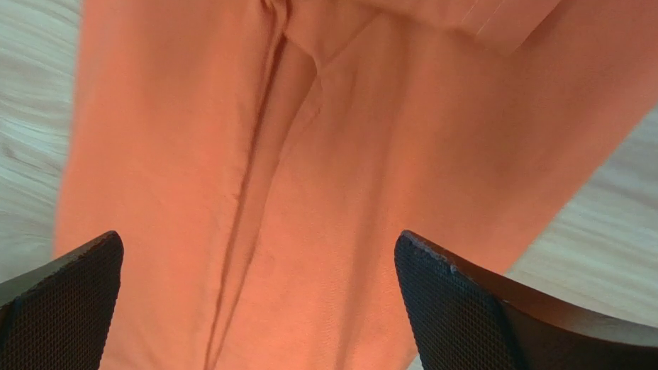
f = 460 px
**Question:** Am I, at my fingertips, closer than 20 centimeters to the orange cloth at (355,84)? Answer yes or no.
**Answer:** Yes.

